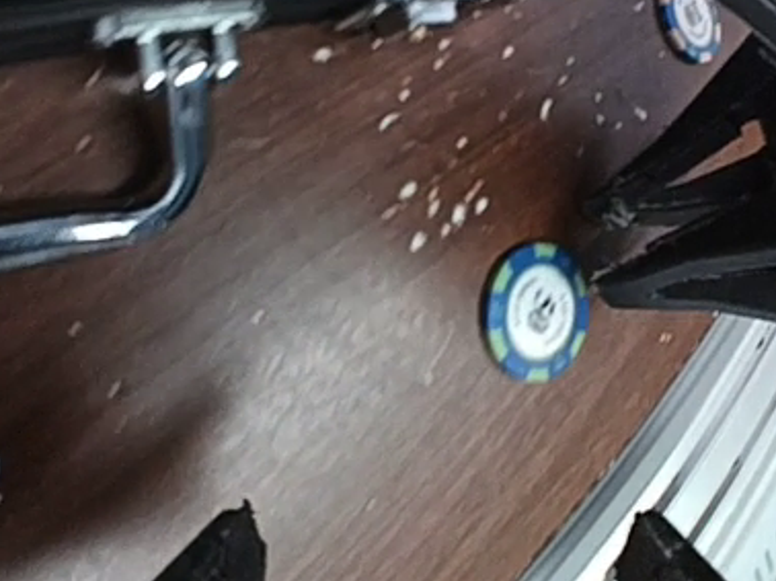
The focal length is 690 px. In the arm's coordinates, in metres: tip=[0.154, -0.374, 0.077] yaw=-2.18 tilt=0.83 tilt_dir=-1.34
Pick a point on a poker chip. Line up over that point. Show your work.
Poker chip: at (536, 298)
Spot straight below the gripper: (269, 458)
Error right in the picture ≈ 0.080 m
Error up in the picture ≈ 0.037 m
Picture right, in the arm's axes = (cos(yaw), sin(yaw)) = (cos(-2.18), sin(-2.18)) = (-0.572, -0.820)
Picture up, in the arm's axes = (-sin(yaw), cos(yaw)) = (0.820, -0.572)
Move = error right × picture right + error up × picture up = 0.080 × (-0.572, -0.820) + 0.037 × (0.820, -0.572) = (-0.015, -0.087) m
Goal = tip + move = (0.154, -0.374) + (-0.015, -0.087) = (0.139, -0.461) m
Length of the move = √((-0.015)² + (-0.087)²) = 0.088 m
Lined up already (within 0.02 m)? 0.088 ≥ 0.02, so no
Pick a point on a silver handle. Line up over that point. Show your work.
Silver handle: at (177, 66)
Spot straight below the gripper: (269, 458)
Error right in the picture ≈ -0.031 m
Error up in the picture ≈ 0.078 m
Picture right, in the arm's axes = (cos(yaw), sin(yaw)) = (cos(-2.18), sin(-2.18)) = (-0.572, -0.820)
Picture up, in the arm's axes = (-sin(yaw), cos(yaw)) = (0.820, -0.572)
Move = error right × picture right + error up × picture up = -0.031 × (-0.572, -0.820) + 0.078 × (0.820, -0.572) = (0.082, -0.019) m
Goal = tip + move = (0.154, -0.374) + (0.082, -0.019) = (0.236, -0.393) m
Length of the move = √(0.082² + (-0.019)²) = 0.084 m
Lined up already (within 0.02 m)? 0.084 ≥ 0.02, so no
